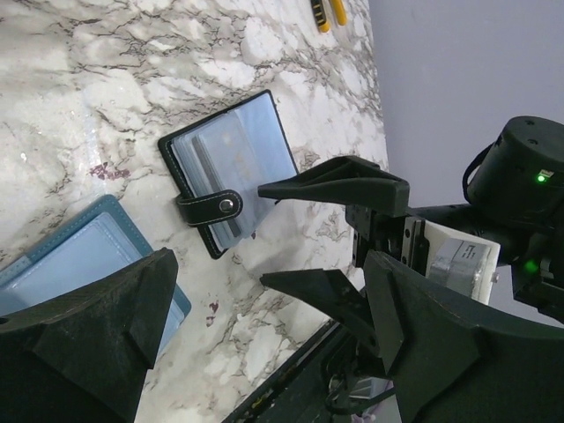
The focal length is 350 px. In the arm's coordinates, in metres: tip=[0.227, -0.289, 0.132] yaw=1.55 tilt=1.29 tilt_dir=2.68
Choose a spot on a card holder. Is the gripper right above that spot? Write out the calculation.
Card holder: at (233, 152)
Spot straight below the gripper: (114, 264)
Offset right in the image ≈ 0.082 m
Offset up in the image ≈ 0.095 m
Image right, in the arm's axes = (cos(yaw), sin(yaw)) = (cos(1.55), sin(1.55)) = (0.021, 1.000)
Image up, in the arm's axes = (-sin(yaw), cos(yaw)) = (-1.000, 0.021)
Move = offset right × image right + offset up × image up = 0.082 × (0.021, 1.000) + 0.095 × (-1.000, 0.021) = (-0.093, 0.084) m
Goal = tip + move = (0.227, -0.289) + (-0.093, 0.084) = (0.134, -0.205) m
Distance to move = √((-0.093)² + 0.084²) = 0.125 m
Lined up (within 0.02 m)? 0.125 ≥ 0.02, so no
